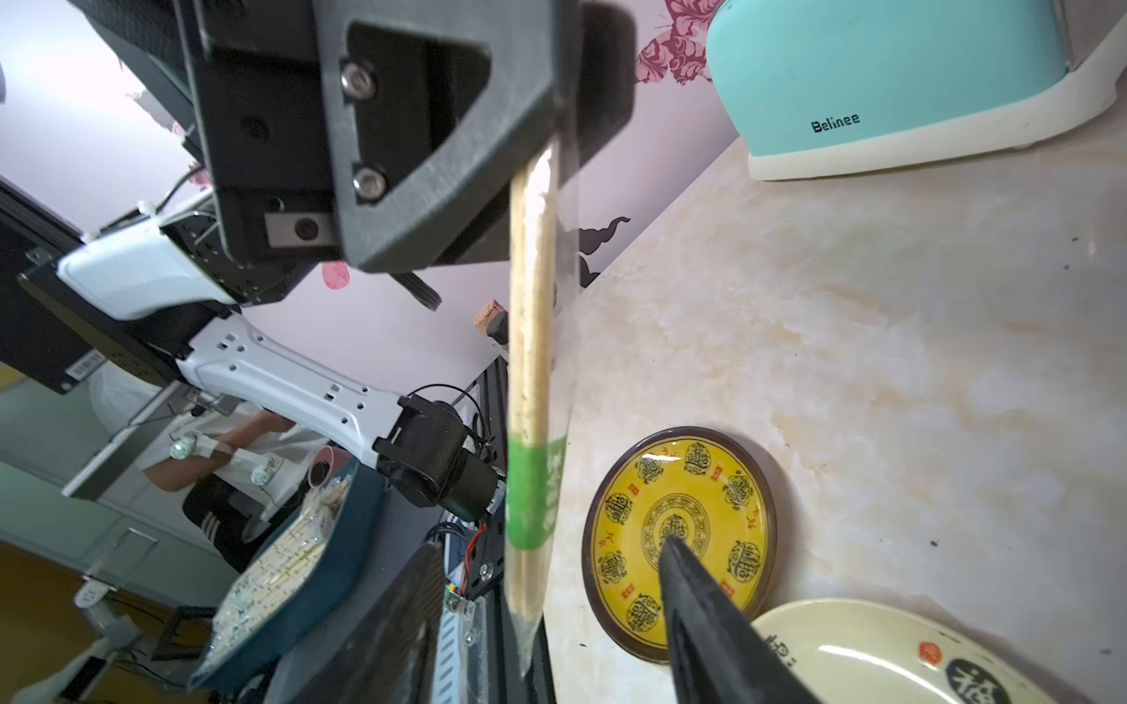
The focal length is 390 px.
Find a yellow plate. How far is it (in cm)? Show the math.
Pixel: (687, 485)
Edges: (584, 586), (769, 493)
Size in the image = √((769 - 584)² + (586 - 493)²) = 207 px
Actual size ≈ 15.0 cm
Depth = focal length × actual size / size in the image = 390 × 15.0 / 207 = 28.3 cm
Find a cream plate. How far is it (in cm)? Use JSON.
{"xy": [863, 651], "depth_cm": 18.3}
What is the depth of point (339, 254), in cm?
11.9
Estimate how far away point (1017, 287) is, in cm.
23.5
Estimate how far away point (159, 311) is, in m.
0.340
